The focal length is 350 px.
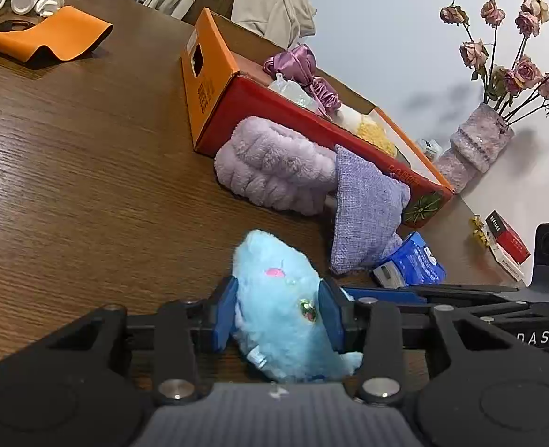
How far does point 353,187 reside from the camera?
254 mm

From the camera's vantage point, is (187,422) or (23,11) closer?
(187,422)

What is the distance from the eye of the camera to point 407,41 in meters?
1.175

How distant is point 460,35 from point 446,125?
353 millimetres

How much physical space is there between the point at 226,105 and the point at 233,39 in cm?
22.9

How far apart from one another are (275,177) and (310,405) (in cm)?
20.3

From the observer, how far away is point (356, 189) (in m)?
0.255

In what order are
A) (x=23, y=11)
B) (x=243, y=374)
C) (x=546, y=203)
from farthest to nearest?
1. (x=546, y=203)
2. (x=23, y=11)
3. (x=243, y=374)

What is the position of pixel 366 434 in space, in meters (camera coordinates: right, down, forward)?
(0.014, 0.034, 0.047)

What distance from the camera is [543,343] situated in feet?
0.420

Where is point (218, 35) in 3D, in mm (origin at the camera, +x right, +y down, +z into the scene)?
(-52, -167, 280)

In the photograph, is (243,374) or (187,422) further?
(243,374)

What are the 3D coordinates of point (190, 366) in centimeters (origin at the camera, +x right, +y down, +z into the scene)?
(-1.8, 3.1, 6.9)

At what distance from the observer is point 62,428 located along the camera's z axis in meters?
0.043

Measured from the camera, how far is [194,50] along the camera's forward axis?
1.133 ft

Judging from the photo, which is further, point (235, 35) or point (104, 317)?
point (235, 35)

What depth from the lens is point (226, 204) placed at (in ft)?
0.797

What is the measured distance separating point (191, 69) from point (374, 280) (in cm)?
27.3

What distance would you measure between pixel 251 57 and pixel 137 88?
0.678 feet

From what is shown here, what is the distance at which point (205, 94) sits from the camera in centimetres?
27.1

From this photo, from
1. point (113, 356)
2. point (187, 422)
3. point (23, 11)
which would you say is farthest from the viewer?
point (23, 11)

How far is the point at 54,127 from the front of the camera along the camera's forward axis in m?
0.188

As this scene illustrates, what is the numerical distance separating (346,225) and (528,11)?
0.793 metres
